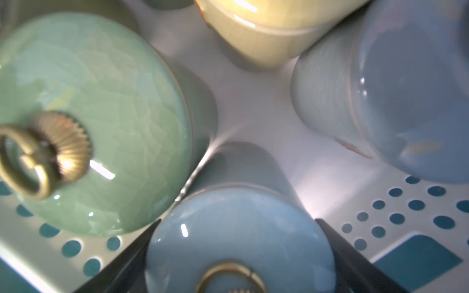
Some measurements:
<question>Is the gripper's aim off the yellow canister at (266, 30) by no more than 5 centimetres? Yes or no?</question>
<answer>no</answer>
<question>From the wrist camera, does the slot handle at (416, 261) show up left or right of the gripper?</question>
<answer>right</answer>
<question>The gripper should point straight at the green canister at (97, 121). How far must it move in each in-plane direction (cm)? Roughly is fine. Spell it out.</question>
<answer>left: four centimetres; up: seven centimetres</answer>
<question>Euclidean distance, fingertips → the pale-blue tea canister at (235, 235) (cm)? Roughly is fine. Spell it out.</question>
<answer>four centimetres</answer>
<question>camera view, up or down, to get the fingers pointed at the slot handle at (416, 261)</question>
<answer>down</answer>
